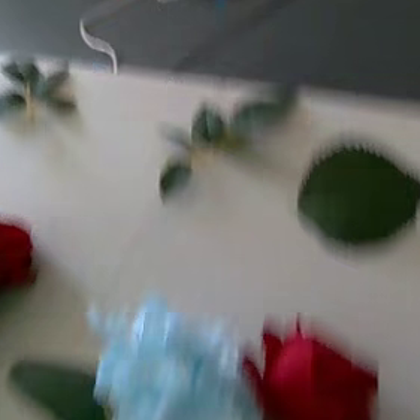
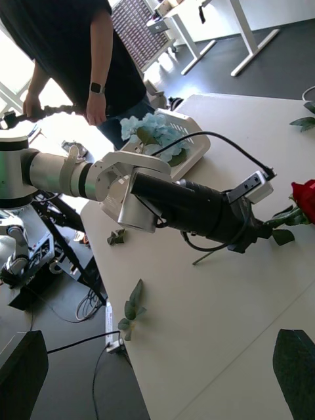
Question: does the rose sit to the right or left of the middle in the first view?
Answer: Right

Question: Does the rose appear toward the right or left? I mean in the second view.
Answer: Right

